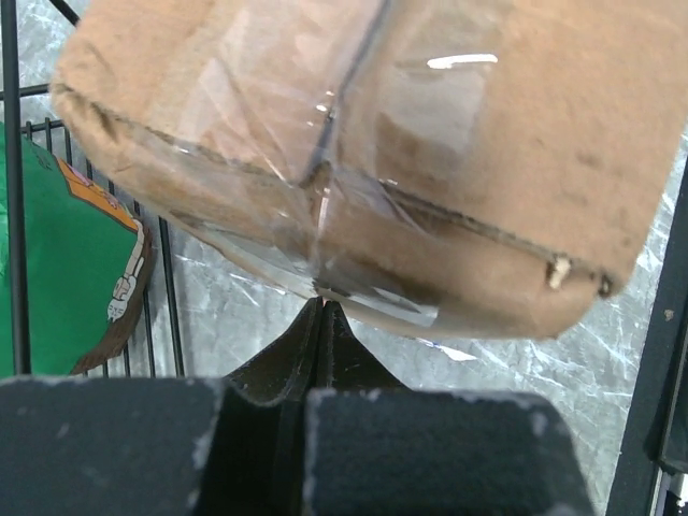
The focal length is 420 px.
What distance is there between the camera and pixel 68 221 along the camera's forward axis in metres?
0.196

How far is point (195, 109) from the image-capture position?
86mm

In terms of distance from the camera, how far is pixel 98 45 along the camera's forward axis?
91 mm

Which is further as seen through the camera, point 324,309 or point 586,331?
point 586,331

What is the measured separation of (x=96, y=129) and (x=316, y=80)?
49 millimetres

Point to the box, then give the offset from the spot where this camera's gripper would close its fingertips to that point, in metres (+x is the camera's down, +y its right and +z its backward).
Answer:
(430, 151), offset (-0.039, 0.023, 0.068)

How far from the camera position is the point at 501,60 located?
81mm

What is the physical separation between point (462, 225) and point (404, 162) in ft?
0.054

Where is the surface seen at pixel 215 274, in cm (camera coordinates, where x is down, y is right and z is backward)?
(1.0, -8.6, -28.6)

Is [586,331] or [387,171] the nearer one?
[387,171]

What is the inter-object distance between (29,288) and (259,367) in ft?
0.482

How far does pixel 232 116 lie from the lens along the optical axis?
85 millimetres

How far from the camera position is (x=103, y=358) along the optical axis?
0.252m

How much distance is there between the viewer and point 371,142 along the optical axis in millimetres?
83

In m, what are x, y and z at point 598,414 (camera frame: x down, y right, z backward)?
(0.098, 0.163, -0.266)

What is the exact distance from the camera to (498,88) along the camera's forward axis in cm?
8.1

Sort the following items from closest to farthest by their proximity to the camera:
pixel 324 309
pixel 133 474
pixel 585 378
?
pixel 133 474
pixel 324 309
pixel 585 378

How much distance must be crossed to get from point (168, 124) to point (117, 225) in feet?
0.552
